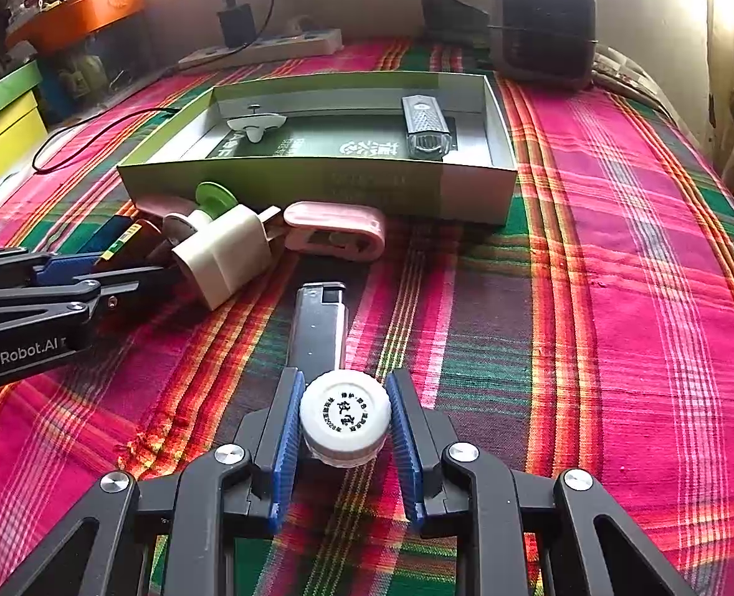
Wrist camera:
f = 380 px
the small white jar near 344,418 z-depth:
11cm.
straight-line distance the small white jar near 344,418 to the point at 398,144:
20cm.
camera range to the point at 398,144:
25cm.
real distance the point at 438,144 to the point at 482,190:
6cm.
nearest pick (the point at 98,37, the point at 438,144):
The point at 438,144.
